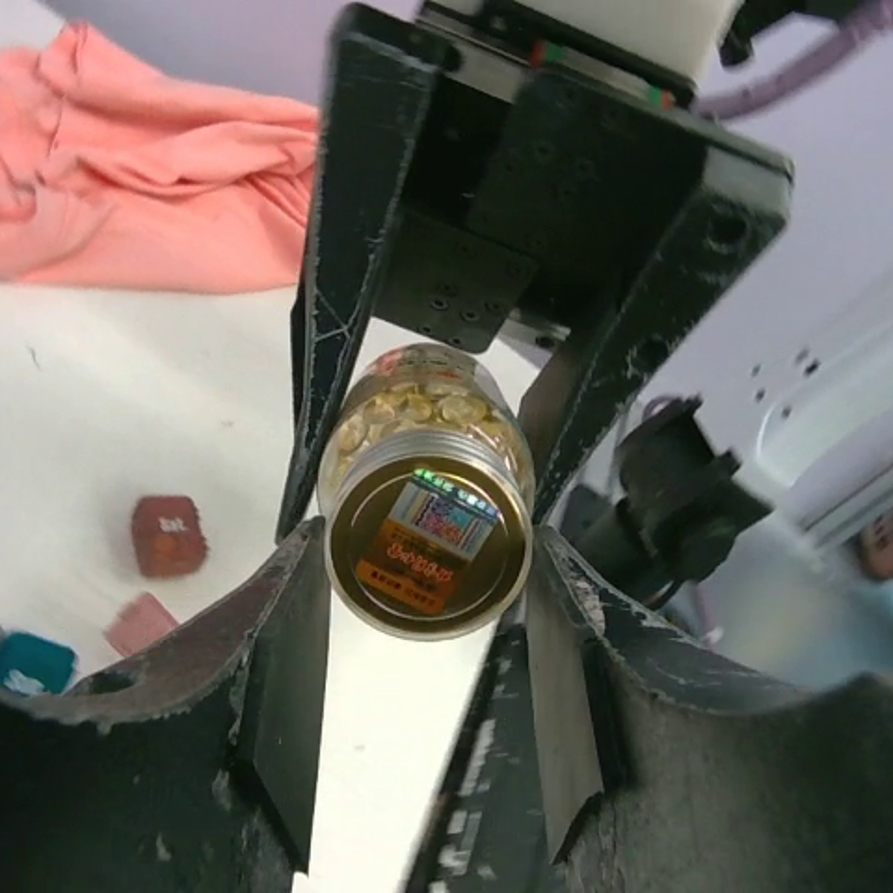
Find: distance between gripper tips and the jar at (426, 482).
0.9 in

